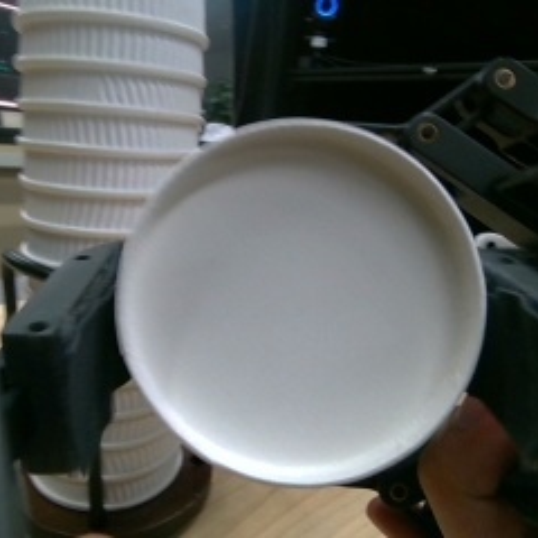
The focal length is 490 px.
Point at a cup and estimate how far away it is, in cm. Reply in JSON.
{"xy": [301, 299], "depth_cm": 8.8}
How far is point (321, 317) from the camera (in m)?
0.087
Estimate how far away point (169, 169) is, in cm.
19.7
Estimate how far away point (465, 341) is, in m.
0.080
